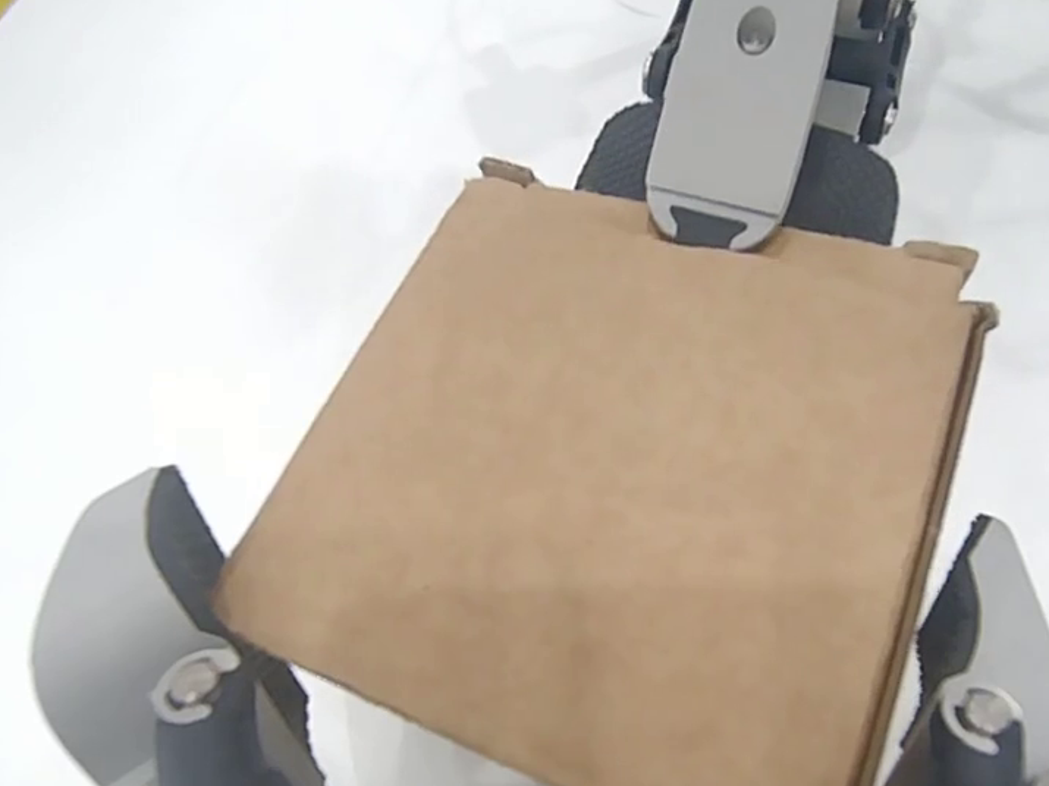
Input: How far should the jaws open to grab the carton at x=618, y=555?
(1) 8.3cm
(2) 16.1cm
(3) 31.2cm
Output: 1
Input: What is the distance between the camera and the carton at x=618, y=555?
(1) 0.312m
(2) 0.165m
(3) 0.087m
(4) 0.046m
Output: 3
